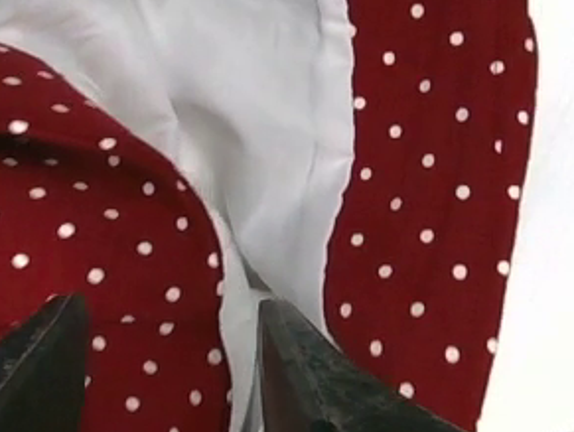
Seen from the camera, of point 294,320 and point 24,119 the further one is point 24,119.
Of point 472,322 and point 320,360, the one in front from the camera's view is point 320,360.
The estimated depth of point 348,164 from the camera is 8 inches.
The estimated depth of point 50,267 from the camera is 7 inches.
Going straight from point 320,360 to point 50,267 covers 3 inches.
